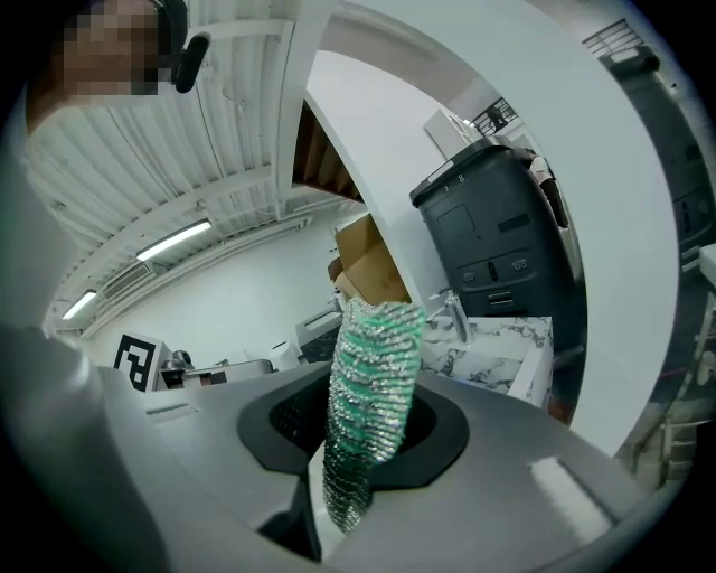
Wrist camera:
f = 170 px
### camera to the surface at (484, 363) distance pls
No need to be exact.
35 cm.

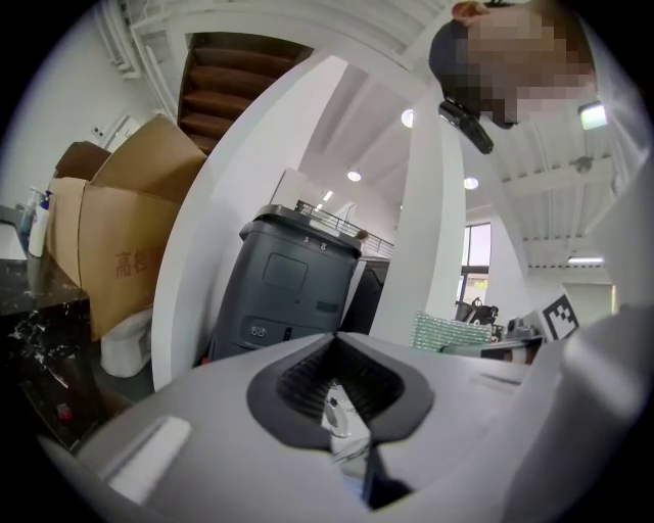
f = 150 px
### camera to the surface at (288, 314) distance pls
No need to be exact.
58 cm.

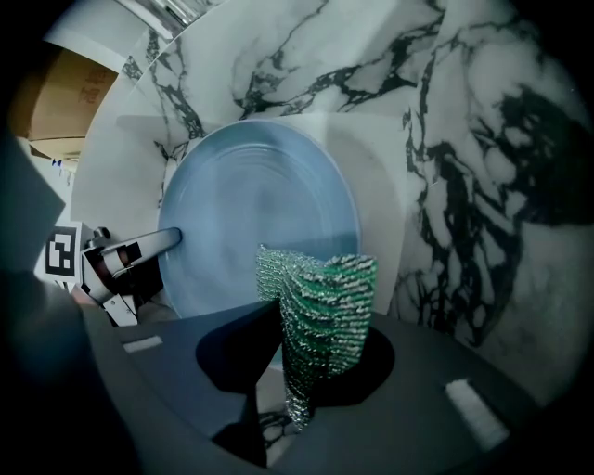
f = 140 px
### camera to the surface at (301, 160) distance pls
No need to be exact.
12 cm.

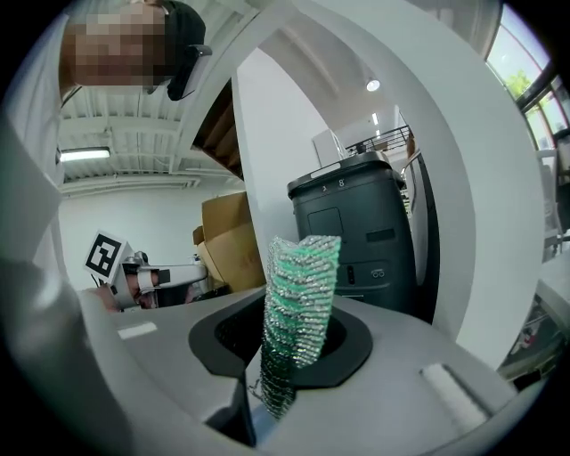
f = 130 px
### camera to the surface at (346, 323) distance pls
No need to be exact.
6 cm.

